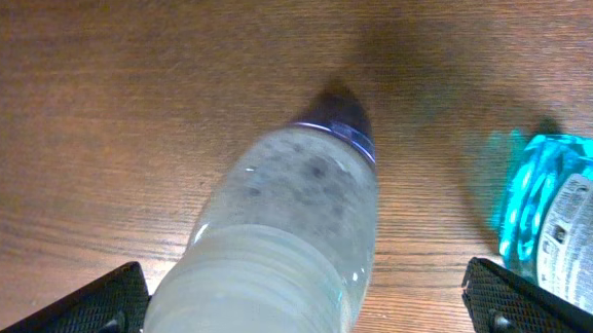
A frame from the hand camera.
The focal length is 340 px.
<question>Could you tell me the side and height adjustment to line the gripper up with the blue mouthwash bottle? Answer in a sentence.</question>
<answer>To center the blue mouthwash bottle on the tool axis, the gripper moves 9.6 centimeters right and 0.2 centimeters up.</answer>
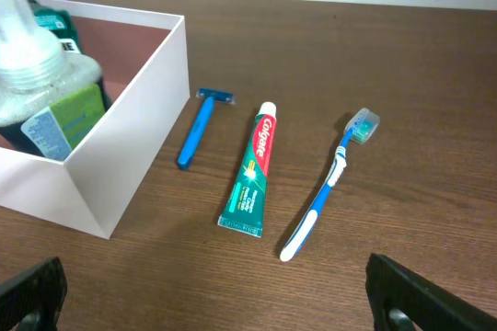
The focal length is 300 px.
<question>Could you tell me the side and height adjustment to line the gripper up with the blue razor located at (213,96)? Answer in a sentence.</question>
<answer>To center the blue razor located at (213,96) on the tool axis, the gripper moves 0.5 centimeters right and 0.1 centimeters up.</answer>
